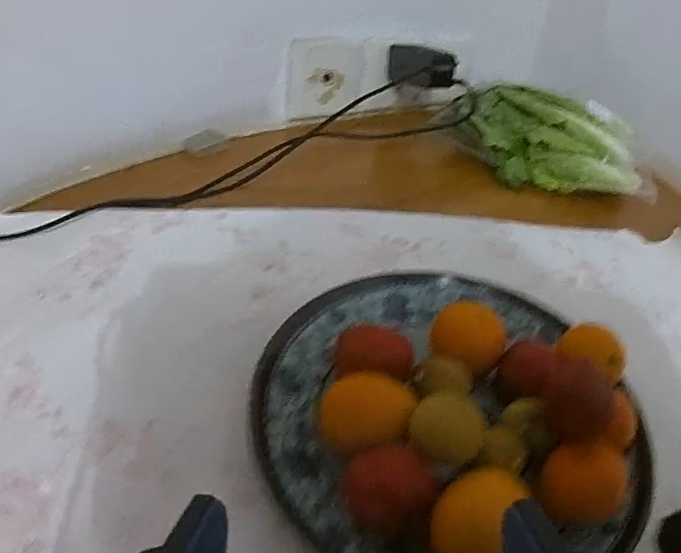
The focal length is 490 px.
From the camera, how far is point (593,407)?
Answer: I'd estimate 153 mm.
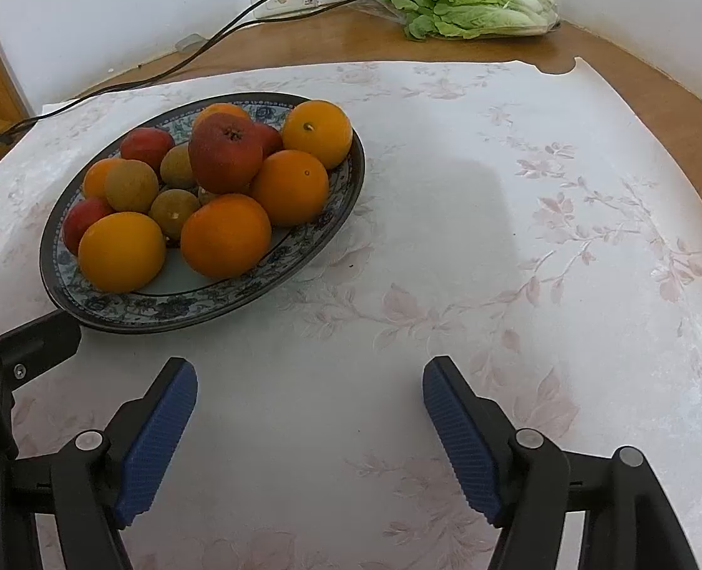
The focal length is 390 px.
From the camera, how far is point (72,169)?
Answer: I'd estimate 230 mm.
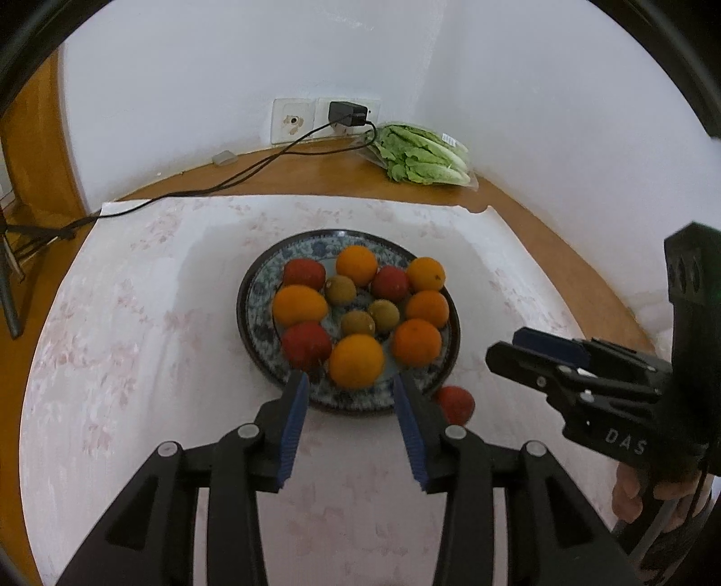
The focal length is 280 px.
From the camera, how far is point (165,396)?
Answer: I'd estimate 151 mm.
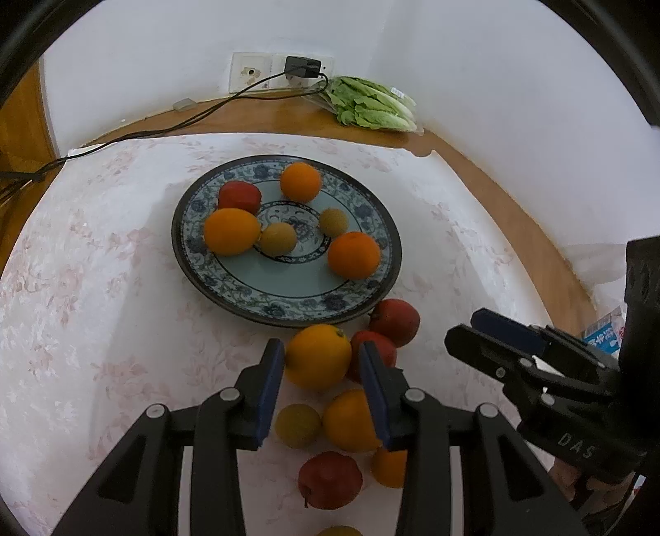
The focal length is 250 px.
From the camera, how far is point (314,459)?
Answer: I'd estimate 102 mm.
